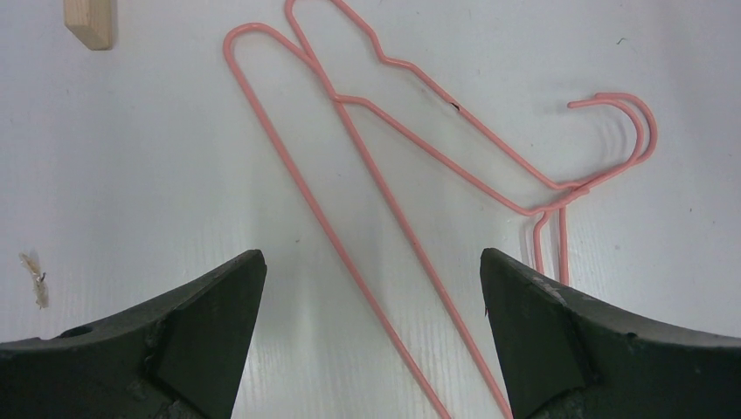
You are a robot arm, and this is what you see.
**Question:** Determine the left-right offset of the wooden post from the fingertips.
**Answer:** left: 15.6 cm

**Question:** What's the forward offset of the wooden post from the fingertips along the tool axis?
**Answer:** roughly 12.7 cm

